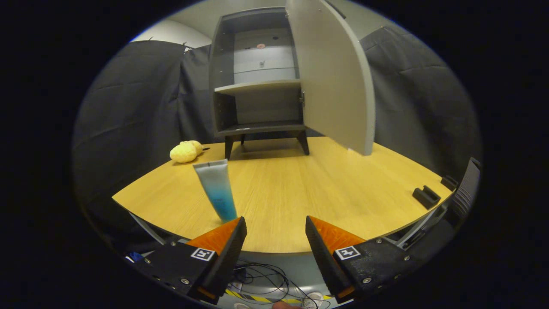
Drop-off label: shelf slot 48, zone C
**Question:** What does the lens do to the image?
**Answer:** The wide fisheye lens bends straight lines and leaves the corners black.

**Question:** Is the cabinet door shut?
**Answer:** No, it's open.

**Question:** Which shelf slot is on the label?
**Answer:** The label gives shelf slot 48.

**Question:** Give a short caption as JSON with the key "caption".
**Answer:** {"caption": "A robot gripper facing a small cabinet and a blue tube on a wooden table"}

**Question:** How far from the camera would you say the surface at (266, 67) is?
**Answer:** 606 mm

